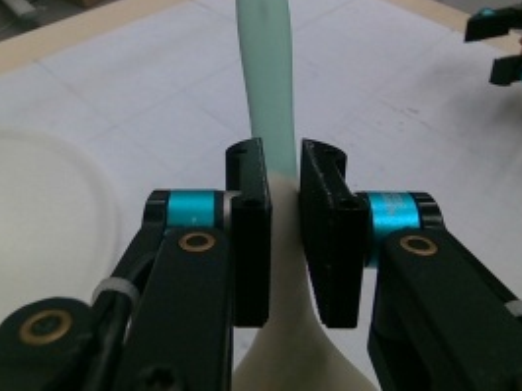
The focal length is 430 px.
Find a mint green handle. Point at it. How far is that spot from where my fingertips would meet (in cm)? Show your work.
Where the fingertips would meet: pixel (277, 183), depth ≈ 11.4 cm
Mint green handle: pixel (263, 12), depth ≈ 13.8 cm
Forward = object depth - fingertip depth = 13.8 - 11.4 = 2.4 cm
Right of the fingertips ≈ -0.2 cm
Down from the fingertips ≈ -5.4 cm
Distance = √(forward² + right² + down²) = √(2.4² + (-0.2)² + (-5.4)²) = 5.9 cm
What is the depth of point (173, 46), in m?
0.444
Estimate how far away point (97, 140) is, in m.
0.339
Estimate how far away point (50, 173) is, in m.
0.296
